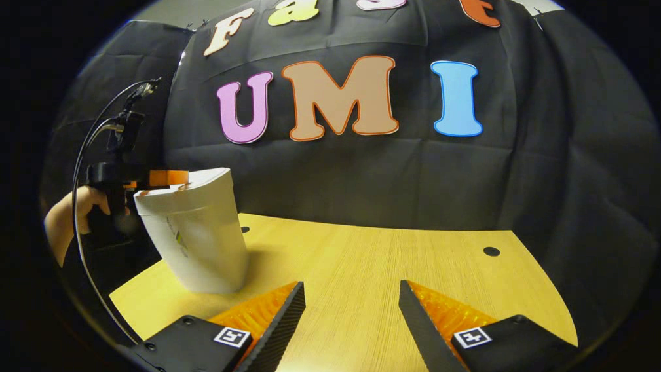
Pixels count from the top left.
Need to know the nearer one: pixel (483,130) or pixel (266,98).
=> Weighing pixel (483,130) against pixel (266,98) for camera distance, the nearer is pixel (483,130).
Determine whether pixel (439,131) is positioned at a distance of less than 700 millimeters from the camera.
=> Yes
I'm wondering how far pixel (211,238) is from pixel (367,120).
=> The real-world distance between pixel (367,120) and pixel (211,238) is approximately 557 millimeters.
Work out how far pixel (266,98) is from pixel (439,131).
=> Measured point to point, pixel (266,98) and pixel (439,131) are 604 millimeters apart.
